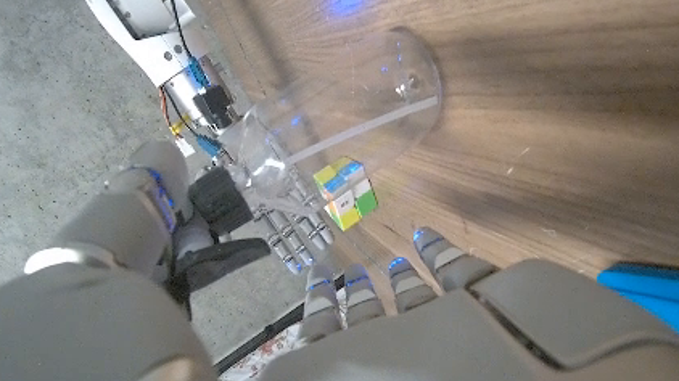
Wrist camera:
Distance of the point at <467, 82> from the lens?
18.5 centimetres
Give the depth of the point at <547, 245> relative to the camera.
18.6 centimetres
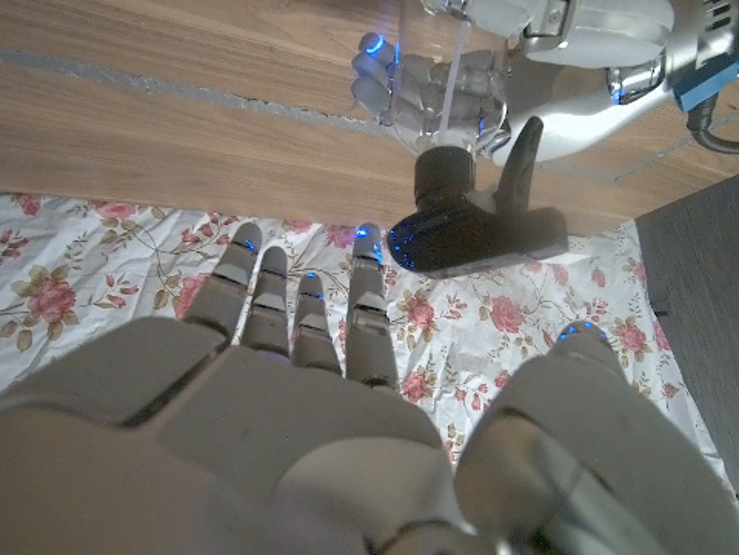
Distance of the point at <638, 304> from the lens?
84.0 centimetres
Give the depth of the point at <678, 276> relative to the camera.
162.8 centimetres
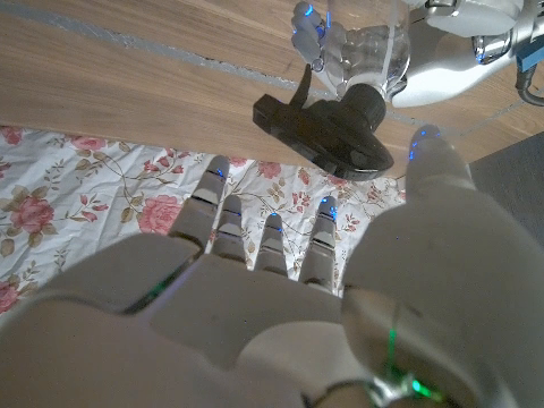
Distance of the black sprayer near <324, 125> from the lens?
16.0 centimetres
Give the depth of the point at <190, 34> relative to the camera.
34.4 centimetres
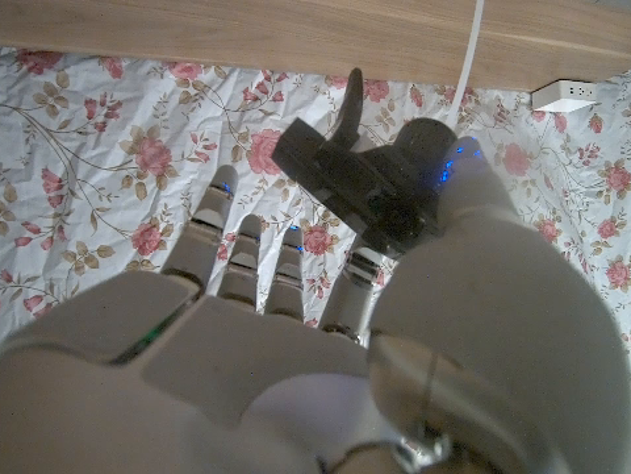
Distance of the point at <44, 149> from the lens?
46.3 centimetres
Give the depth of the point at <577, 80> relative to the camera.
73.5 centimetres
